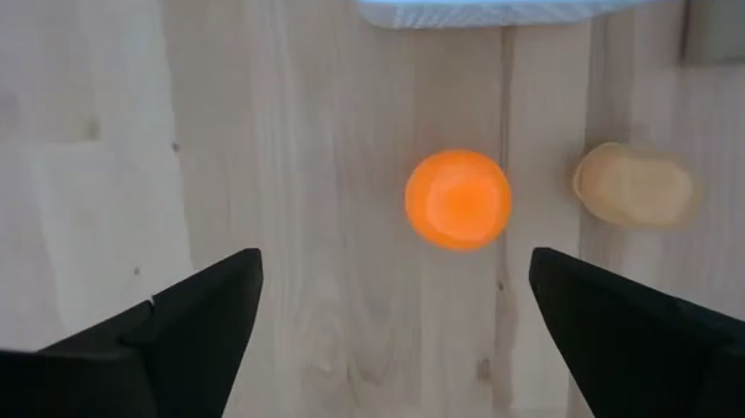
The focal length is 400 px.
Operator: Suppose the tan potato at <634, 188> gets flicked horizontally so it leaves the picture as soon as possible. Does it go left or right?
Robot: Right
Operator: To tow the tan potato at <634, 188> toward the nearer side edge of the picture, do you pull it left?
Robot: No
